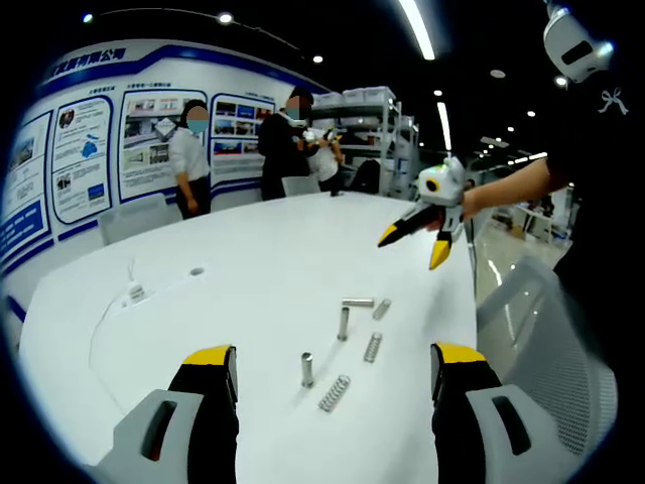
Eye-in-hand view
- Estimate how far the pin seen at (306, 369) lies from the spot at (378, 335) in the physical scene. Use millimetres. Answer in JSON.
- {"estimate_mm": 143}
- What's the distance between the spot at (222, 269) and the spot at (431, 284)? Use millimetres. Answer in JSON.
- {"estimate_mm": 506}
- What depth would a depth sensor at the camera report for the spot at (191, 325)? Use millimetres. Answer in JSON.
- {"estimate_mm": 292}
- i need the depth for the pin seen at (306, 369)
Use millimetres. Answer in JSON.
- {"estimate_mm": 207}
